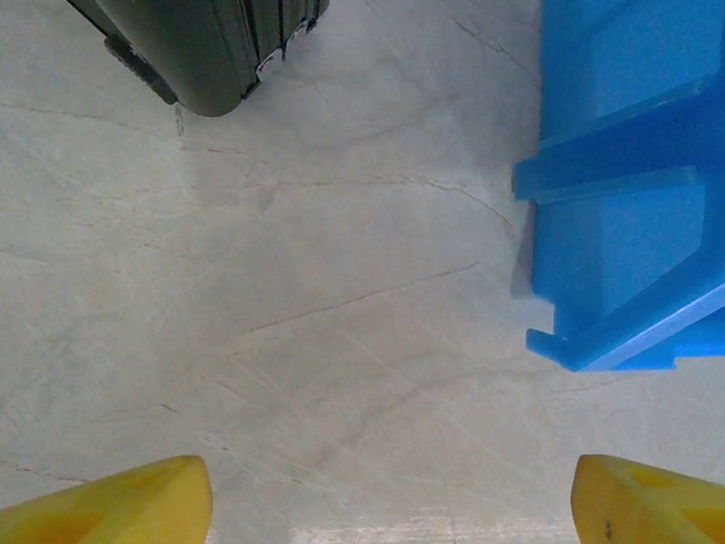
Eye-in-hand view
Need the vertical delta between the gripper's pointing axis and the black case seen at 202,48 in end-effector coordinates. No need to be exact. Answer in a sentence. For the arm to point straight at the black case seen at 202,48, its up/down shift in the gripper's own frame is 7cm up.
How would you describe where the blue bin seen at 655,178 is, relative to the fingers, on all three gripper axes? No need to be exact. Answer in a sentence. For the tool tip to get to the blue bin seen at 655,178, move it 6cm right, 5cm up and 5cm forward.
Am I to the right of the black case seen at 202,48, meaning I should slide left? Yes.
